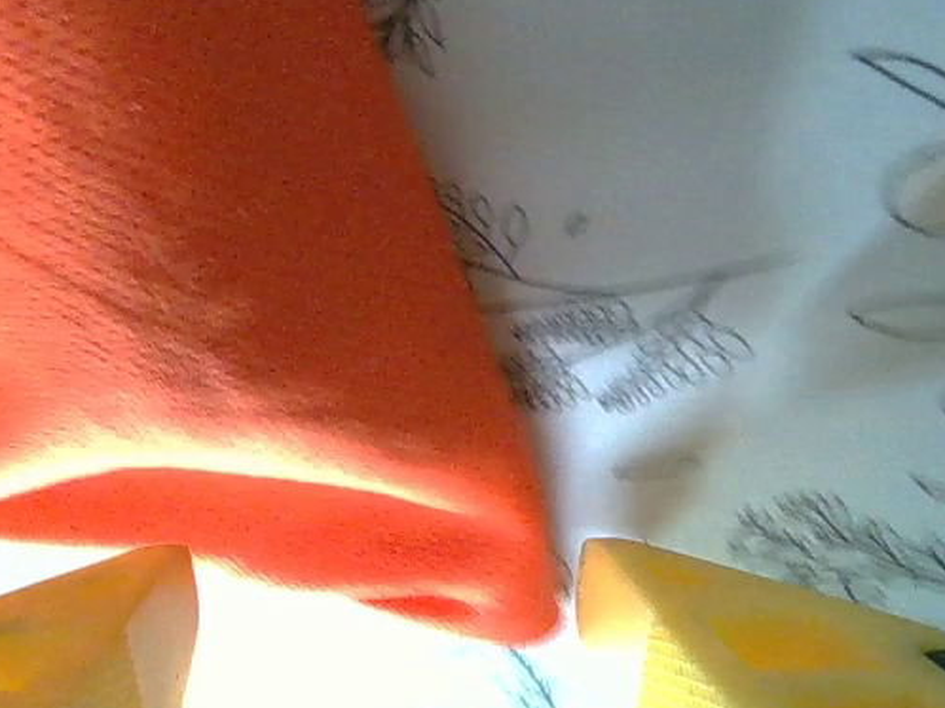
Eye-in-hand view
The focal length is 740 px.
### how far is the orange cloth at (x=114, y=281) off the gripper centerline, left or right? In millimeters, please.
Left 31 millimeters.

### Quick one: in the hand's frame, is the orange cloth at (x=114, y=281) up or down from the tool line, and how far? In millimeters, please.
Up 38 millimeters.

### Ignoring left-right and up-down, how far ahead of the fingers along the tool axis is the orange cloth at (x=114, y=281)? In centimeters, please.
0.7 centimeters.

